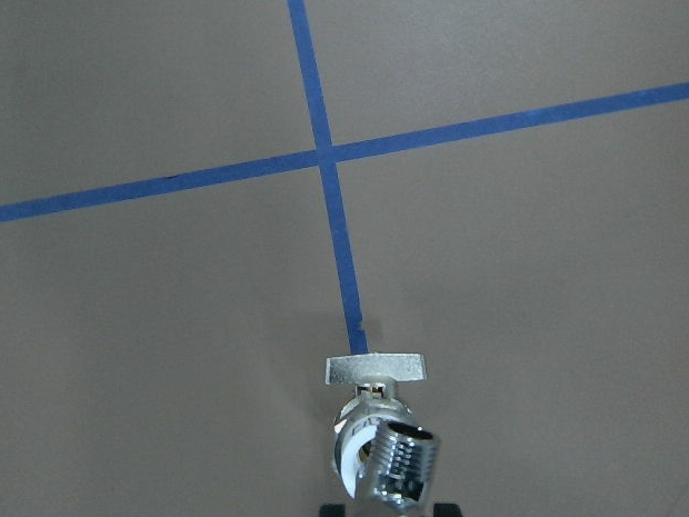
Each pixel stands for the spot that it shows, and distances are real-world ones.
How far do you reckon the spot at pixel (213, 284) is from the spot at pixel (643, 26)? roughly 30.0 centimetres
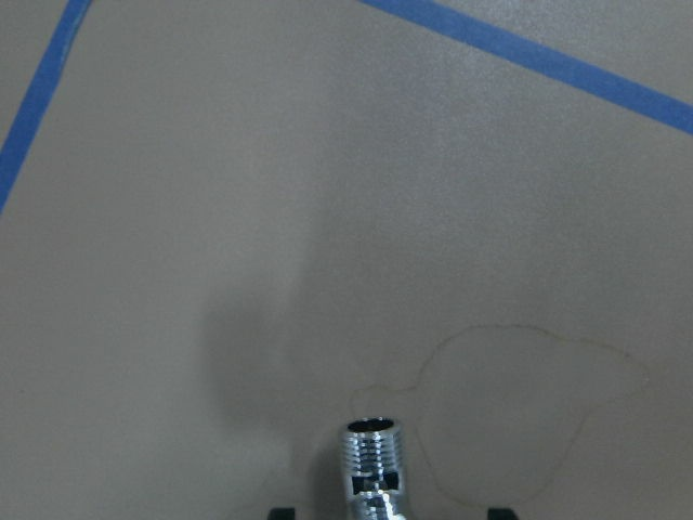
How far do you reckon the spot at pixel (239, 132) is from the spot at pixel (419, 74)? roughly 7.0 centimetres
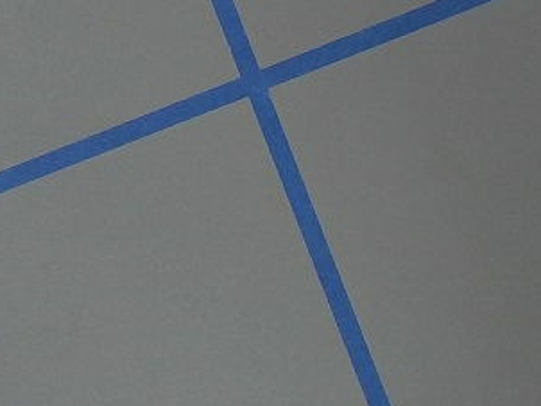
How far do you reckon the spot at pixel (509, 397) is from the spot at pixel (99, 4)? roughly 28.0 centimetres
